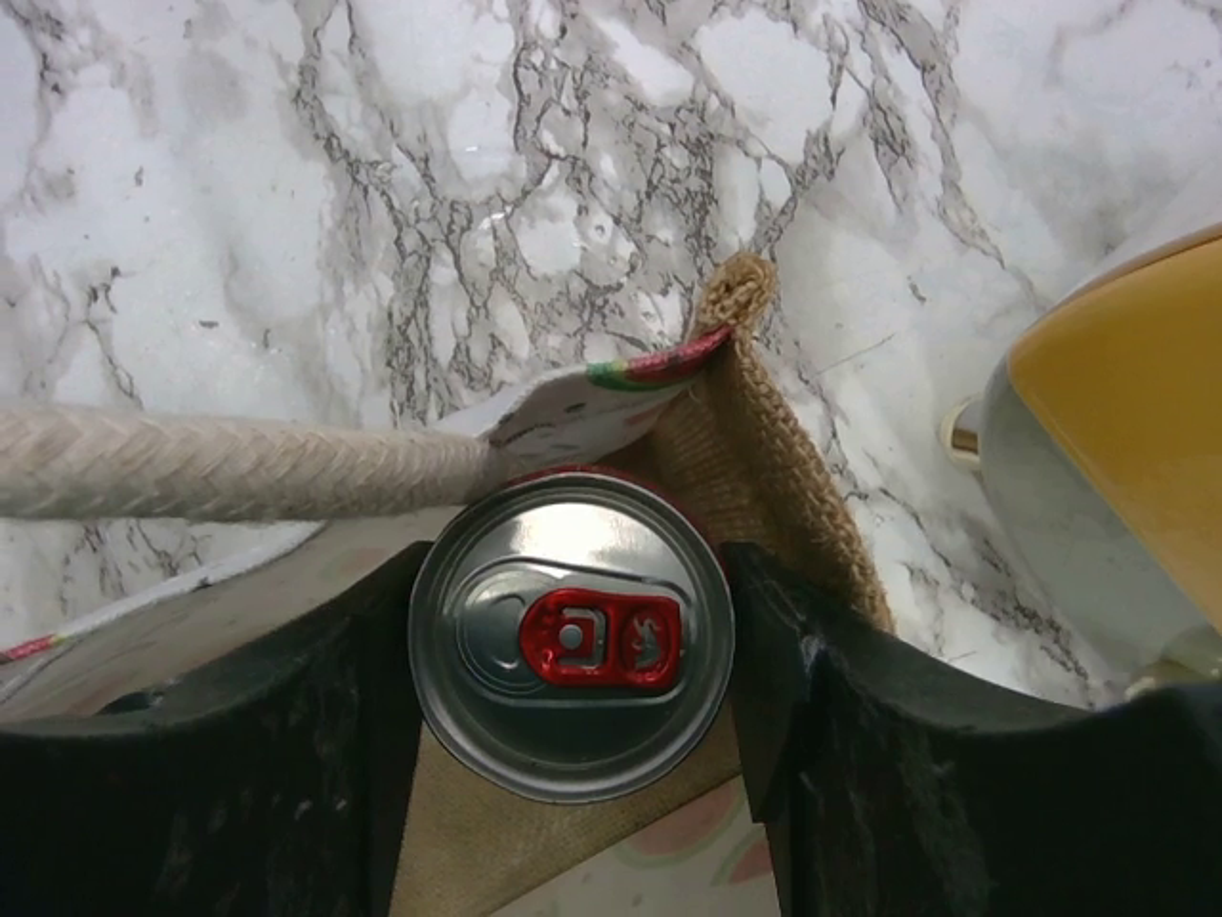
- Width across the silver-topped aluminium beverage can, please.
- 0.050 meters
- Please report the distance between the lens and the silver-topped aluminium beverage can.
- 0.114 meters
